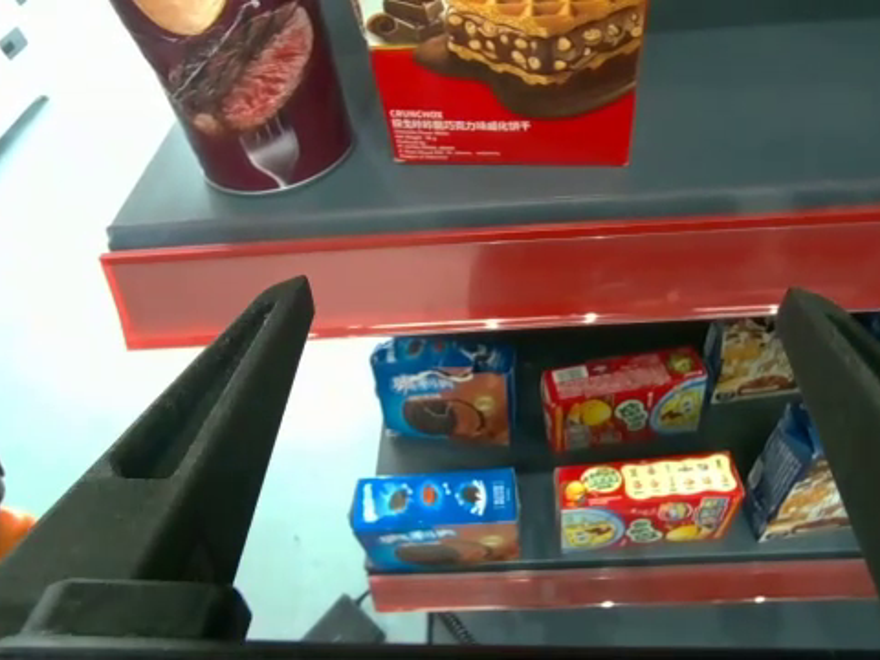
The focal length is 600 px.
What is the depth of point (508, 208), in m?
0.216
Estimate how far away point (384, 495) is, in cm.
47.1
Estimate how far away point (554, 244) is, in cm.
21.2
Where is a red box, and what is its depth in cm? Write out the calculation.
Position in the image: (626, 393)
Endpoints: (545, 412), (704, 386)
Apparent size = sqrt((704 - 545)^2 + (412 - 386)^2) = 161 px
Physical size ≈ 14.1 cm
Distance = focal length * physical size / apparent size = 600 * 14.1 / 161 = 52.5 cm
